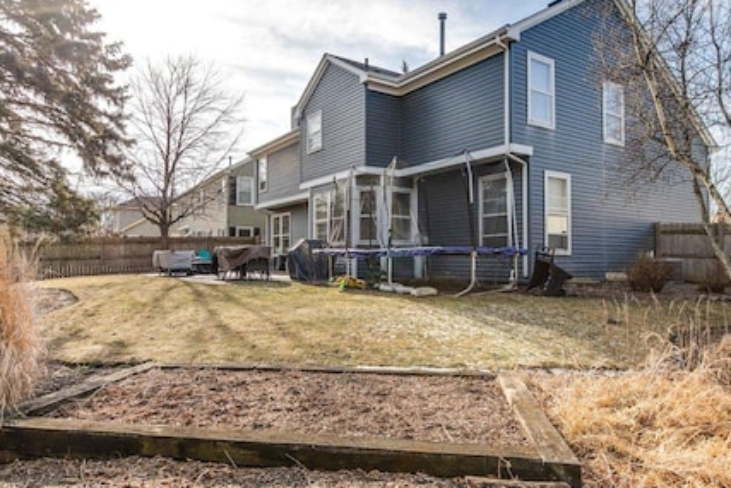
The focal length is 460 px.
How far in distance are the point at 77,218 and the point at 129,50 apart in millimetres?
5345

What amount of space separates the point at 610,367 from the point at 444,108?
29.0 feet

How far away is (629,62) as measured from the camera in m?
5.33

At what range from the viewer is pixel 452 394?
2801 mm

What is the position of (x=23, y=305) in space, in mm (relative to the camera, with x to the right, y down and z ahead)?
(-2115, 380, 2847)

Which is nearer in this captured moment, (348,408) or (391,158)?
(348,408)

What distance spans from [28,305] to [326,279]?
8.85 m

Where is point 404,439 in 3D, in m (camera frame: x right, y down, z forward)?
(0.17, 0.87, 2.07)

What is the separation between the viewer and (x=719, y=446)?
207 cm

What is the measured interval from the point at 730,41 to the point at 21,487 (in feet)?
20.9

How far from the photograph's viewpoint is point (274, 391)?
2.84 meters

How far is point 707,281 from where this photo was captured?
9.78m

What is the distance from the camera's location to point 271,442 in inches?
78.2

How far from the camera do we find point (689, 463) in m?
1.92

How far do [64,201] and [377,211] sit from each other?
765 centimetres

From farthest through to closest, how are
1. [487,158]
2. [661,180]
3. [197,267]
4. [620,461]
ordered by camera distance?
[197,267]
[661,180]
[487,158]
[620,461]

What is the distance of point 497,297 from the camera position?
330 inches

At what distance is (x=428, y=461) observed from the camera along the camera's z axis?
189cm

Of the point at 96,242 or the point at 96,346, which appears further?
the point at 96,242

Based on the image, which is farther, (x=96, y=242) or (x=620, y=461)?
(x=96, y=242)

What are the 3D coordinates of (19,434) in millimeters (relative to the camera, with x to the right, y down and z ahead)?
(-1603, 880, 2134)

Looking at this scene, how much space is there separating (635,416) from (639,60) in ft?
13.0

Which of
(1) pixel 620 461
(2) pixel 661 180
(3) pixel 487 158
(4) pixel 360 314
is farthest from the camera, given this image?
(2) pixel 661 180
